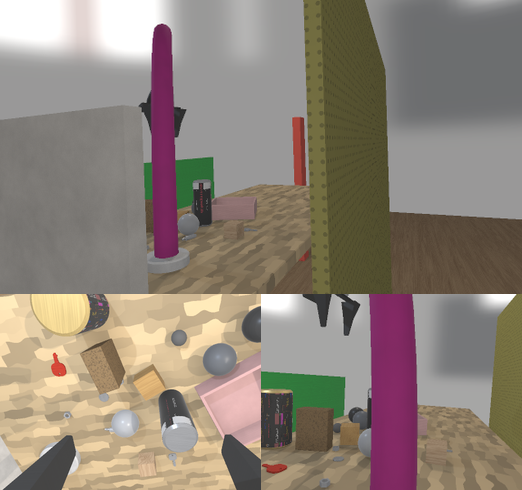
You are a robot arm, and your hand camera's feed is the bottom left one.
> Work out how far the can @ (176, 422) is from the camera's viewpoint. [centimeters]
25.5 centimeters
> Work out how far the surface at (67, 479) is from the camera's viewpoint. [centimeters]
49.9 centimeters
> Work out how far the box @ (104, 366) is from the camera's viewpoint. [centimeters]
27.5 centimeters
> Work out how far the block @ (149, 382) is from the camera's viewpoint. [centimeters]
32.5 centimeters
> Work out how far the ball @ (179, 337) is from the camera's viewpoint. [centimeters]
30.5 centimeters
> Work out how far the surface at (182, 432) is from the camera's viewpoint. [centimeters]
25.3 centimeters
